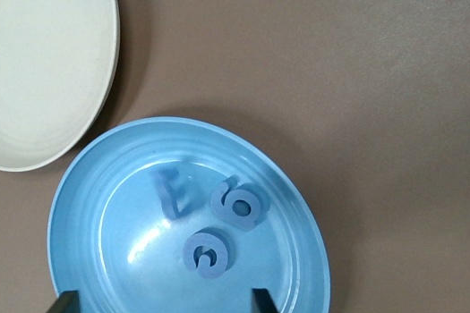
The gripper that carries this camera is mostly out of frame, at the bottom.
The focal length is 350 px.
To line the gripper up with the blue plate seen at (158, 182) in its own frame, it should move 1.0 centimeters to the left and 4.3 centimeters up.
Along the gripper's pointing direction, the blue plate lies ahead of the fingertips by 8.9 centimeters.
